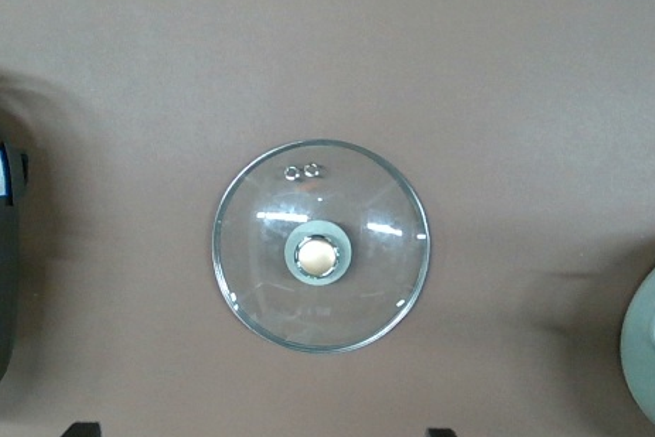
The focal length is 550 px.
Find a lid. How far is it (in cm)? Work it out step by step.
Pixel: (320, 234)
Edge pixels: (212, 246), (429, 246)
Apparent size = 429 − 212 = 217 px
Physical size ≈ 24.1 cm
Distance = focal length × physical size ÷ apparent size = 550 × 24.1 ÷ 217 = 61.1 cm
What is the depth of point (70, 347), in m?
0.648
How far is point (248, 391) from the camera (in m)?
0.646
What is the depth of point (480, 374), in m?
0.627
